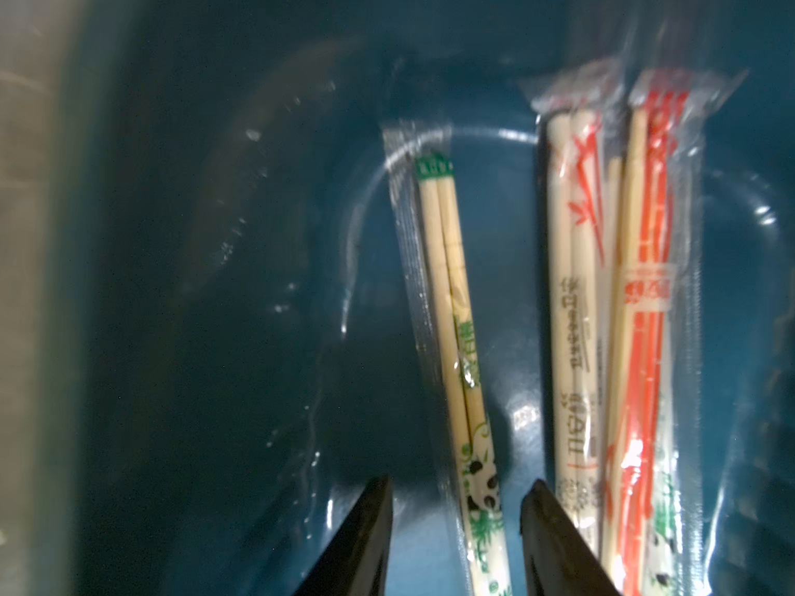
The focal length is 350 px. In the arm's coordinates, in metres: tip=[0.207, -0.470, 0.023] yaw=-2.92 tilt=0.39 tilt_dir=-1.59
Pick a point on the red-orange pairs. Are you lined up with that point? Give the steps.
Red-orange pairs: at (642, 294)
Going straight down, the gripper lands at: (448, 489)
Offset right in the picture ≈ 0.051 m
Offset up in the picture ≈ 0.053 m
Picture right, in the arm's axes = (cos(yaw), sin(yaw)) = (cos(-2.92), sin(-2.92)) = (-0.976, -0.220)
Picture up, in the arm's axes = (-sin(yaw), cos(yaw)) = (0.220, -0.976)
Move = offset right × picture right + offset up × picture up = 0.051 × (-0.976, -0.220) + 0.053 × (0.220, -0.976) = (-0.038, -0.063) m
Goal = tip + move = (0.207, -0.470) + (-0.038, -0.063) = (0.169, -0.533) m
Distance to move = √((-0.038)² + (-0.063)²) = 0.074 m
Lined up (within 0.02 m)? 0.074 ≥ 0.02, so no
